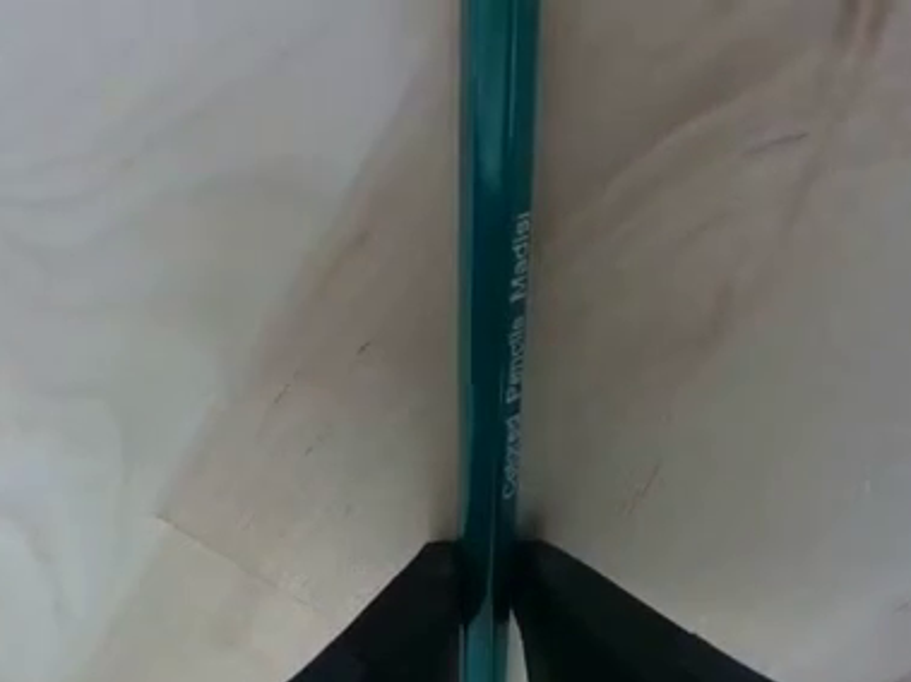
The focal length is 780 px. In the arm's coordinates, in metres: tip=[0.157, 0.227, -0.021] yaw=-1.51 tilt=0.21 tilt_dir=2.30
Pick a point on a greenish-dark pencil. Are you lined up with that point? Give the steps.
Greenish-dark pencil: pixel (493, 289)
Going straight down, the gripper lands at: (488, 577)
Gap right in the image ~ 0.000 m
Gap up in the image ~ 0.044 m
Image right, in the arm's axes = (cos(yaw), sin(yaw)) = (cos(-1.51), sin(-1.51)) = (0.061, -0.998)
Image up, in the arm's axes = (-sin(yaw), cos(yaw)) = (0.998, 0.061)
Move = gap right * image right + gap up * image up = 0.000 * (0.061, -0.998) + 0.044 * (0.998, 0.061) = (0.044, 0.003) m
Target = tip + move = (0.157, 0.227) + (0.044, 0.003) = (0.201, 0.230) m
Length of the move = sqrt(0.044**2 + 0.003**2) = 0.044 m
Lined up (within 0.02 m)? 0.044 >= 0.02, so no
